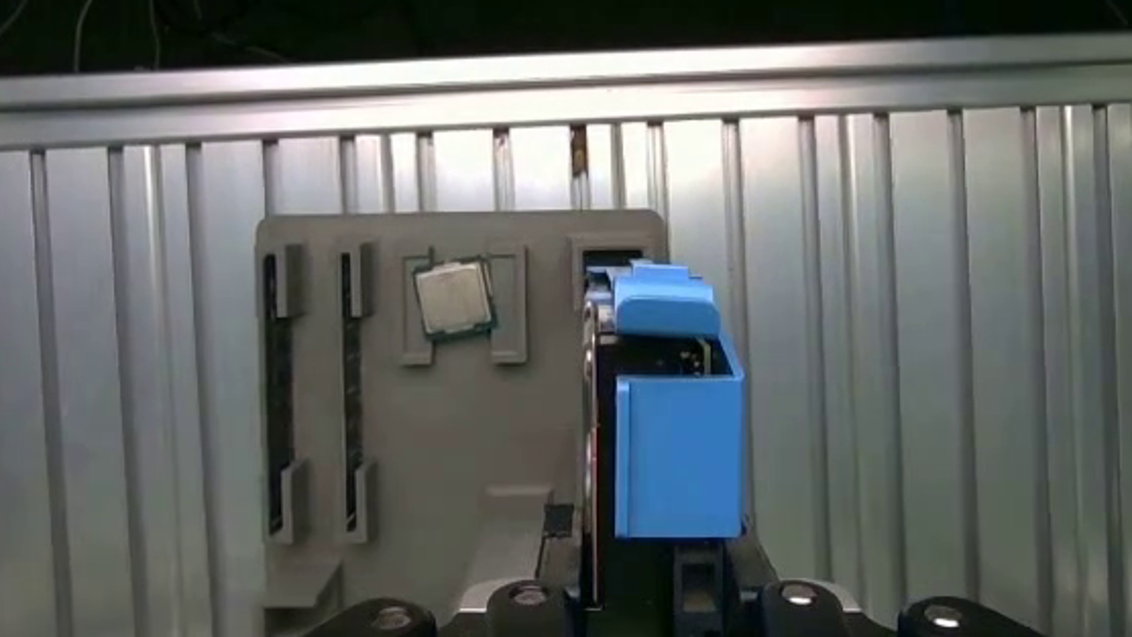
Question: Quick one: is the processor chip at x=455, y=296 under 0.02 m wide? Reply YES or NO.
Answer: NO

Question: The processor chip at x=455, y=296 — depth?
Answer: 0.398 m

